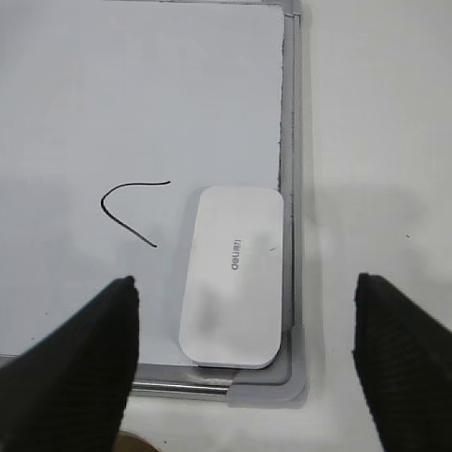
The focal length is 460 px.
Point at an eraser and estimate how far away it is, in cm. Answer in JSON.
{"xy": [233, 275], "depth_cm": 29.8}
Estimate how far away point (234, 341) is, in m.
0.28
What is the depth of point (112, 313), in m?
0.10
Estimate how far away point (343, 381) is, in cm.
29.2
